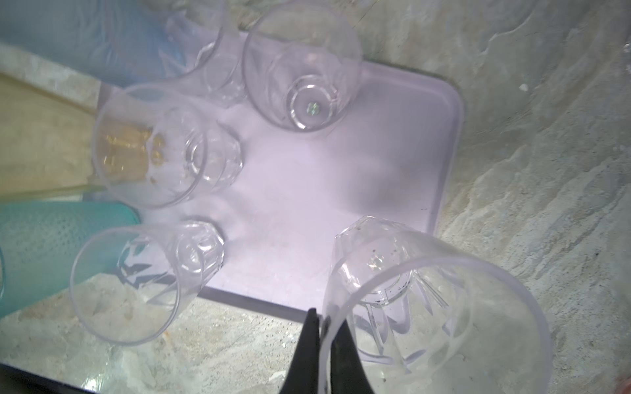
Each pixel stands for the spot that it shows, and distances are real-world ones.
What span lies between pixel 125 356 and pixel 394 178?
0.369 m

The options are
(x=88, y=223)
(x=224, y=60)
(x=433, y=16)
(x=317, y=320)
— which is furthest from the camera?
(x=433, y=16)

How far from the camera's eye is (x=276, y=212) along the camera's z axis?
0.810ft

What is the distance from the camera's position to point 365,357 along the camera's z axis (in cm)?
12.1

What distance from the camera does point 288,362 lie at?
0.845 ft

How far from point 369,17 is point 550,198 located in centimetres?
27.0

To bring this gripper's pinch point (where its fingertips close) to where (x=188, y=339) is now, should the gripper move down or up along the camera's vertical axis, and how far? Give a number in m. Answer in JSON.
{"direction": "down", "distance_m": 0.109}

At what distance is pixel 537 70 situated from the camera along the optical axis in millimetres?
237

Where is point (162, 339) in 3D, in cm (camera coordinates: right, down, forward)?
(-19.0, 16.1, 26.0)

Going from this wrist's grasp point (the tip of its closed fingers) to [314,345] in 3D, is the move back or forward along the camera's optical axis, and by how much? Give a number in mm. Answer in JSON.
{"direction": "back", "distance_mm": 23}

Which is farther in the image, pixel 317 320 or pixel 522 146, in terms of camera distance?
pixel 522 146

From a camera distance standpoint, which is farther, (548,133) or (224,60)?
(548,133)

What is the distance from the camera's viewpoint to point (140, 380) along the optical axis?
0.863 ft

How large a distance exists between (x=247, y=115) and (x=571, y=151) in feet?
1.158

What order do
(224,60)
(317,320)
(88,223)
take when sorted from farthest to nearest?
(88,223), (224,60), (317,320)

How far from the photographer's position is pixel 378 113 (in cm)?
24.0

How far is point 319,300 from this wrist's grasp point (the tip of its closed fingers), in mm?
168

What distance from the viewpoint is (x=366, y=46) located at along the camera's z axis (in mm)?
240

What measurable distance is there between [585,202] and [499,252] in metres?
0.106

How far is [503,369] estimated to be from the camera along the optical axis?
0.082 m

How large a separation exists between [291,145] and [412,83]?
5.63 inches

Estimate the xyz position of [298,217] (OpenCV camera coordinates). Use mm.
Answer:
(-27, 24, 247)

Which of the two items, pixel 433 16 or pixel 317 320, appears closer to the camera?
pixel 317 320

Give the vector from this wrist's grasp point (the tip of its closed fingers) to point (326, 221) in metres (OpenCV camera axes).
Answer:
(0.005, -0.022, 0.152)

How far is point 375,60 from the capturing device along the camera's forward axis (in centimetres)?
24.0

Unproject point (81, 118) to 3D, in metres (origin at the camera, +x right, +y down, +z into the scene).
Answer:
(-0.180, -0.053, 0.164)

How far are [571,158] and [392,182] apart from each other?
0.195 meters
